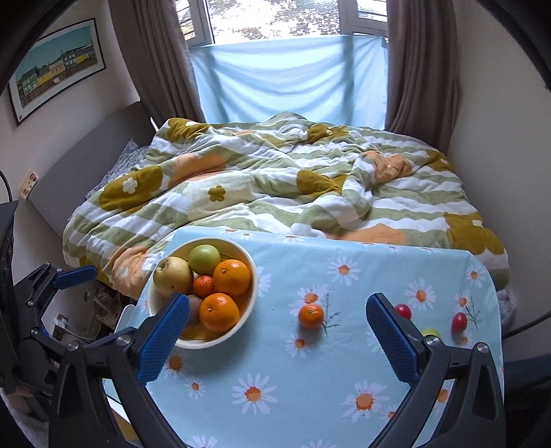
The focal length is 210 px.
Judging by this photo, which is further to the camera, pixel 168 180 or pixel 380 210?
pixel 168 180

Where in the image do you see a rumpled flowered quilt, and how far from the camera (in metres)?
(276, 186), 0.749 metres

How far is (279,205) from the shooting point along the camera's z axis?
0.718 meters

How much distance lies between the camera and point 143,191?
78.5 cm

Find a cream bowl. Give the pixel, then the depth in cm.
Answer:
[253, 272], 31.7 cm

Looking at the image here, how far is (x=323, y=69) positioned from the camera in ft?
3.346

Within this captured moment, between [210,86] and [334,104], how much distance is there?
903mm

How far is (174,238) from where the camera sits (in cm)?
43.3

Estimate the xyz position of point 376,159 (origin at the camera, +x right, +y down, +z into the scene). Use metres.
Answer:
(0.414, -0.312, 0.760)

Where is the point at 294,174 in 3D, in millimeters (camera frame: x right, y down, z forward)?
(66, -221, 740)

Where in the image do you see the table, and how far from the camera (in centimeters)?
(310, 396), 22.1 centimeters

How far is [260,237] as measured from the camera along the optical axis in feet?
1.342

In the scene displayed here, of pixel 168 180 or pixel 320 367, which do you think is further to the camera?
pixel 168 180

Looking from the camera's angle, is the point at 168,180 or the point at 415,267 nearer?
the point at 415,267

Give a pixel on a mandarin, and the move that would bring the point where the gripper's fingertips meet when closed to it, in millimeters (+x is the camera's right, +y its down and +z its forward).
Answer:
[311,316], offset (46, 73, 140)

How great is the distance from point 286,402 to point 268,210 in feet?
1.859

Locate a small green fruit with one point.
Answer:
(431, 333)

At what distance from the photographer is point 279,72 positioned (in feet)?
3.582

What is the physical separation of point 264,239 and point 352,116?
1294mm

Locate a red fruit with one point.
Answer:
(403, 311)

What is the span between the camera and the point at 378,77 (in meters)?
0.961

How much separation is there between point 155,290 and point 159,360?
302mm
